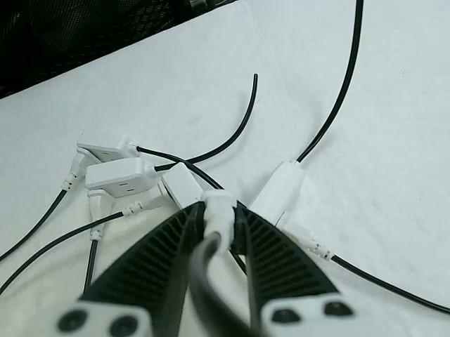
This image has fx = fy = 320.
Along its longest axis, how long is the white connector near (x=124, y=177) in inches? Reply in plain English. It's about 2.0 inches long.
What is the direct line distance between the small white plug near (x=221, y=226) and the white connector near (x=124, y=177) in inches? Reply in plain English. Close to 5.5 inches.
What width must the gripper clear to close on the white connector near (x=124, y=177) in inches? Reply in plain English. Just about 1.2 inches.
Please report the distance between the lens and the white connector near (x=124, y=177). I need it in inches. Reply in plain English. It's about 9.6 inches away.
